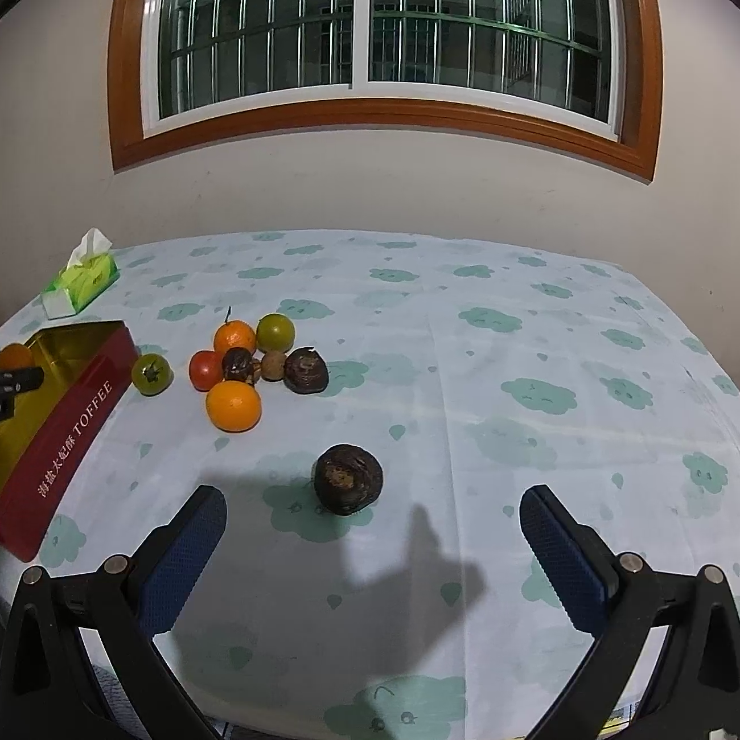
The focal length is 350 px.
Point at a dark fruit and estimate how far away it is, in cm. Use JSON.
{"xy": [345, 473], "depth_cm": 19.0}
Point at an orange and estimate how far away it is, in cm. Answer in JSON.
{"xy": [231, 404], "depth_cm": 22.7}
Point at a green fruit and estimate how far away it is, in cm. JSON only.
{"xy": [152, 376], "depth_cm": 25.3}
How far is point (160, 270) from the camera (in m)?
0.499
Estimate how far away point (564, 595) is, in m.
0.070
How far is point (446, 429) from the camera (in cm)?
24.6
